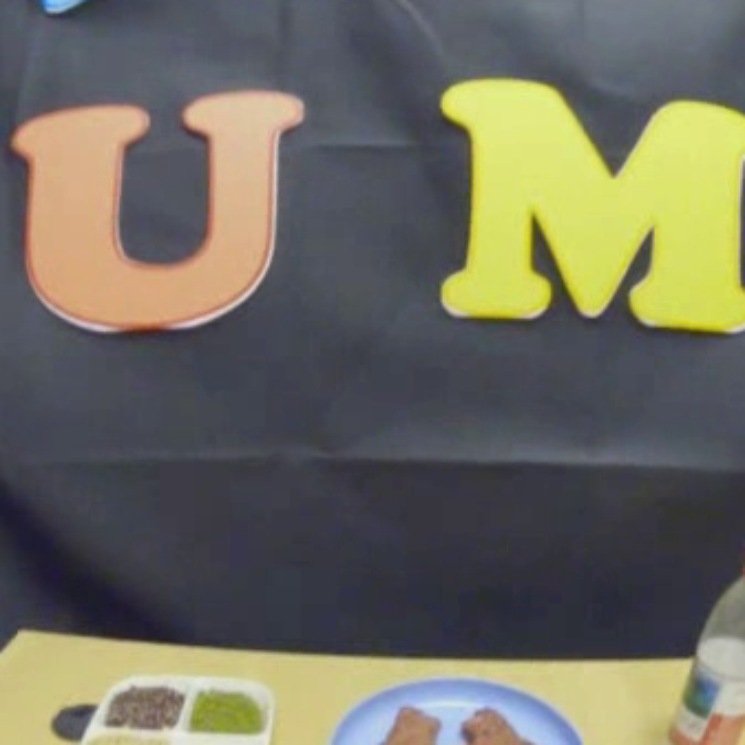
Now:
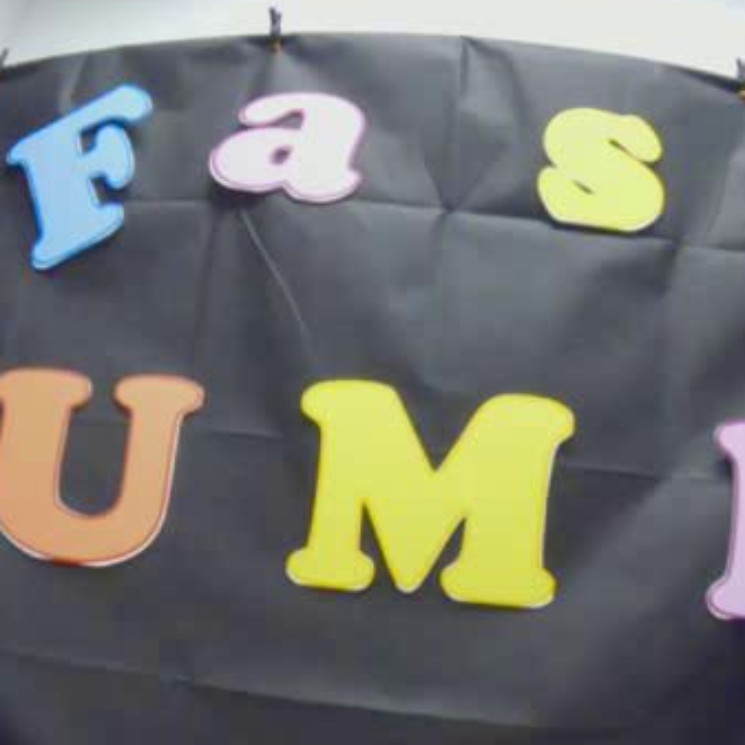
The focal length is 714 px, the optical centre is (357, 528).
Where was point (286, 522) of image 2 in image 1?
[434, 244]
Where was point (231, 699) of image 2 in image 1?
[390, 479]
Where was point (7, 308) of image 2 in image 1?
[18, 59]
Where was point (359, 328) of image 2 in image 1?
[499, 29]
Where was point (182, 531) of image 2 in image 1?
[298, 268]
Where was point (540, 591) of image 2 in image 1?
[739, 313]
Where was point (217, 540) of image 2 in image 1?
[346, 273]
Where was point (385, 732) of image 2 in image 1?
[577, 493]
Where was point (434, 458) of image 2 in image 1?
[611, 163]
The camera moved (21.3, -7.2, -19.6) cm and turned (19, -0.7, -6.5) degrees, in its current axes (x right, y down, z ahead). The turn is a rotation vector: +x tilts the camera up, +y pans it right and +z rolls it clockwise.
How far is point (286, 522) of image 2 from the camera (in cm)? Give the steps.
In image 1: (434, 244)
Lens distortion: too large to triangulate
Depth: about 95.0 cm
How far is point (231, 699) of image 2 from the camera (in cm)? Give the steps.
In image 1: (390, 479)
Lens distortion: too large to triangulate
Depth: about 94.8 cm
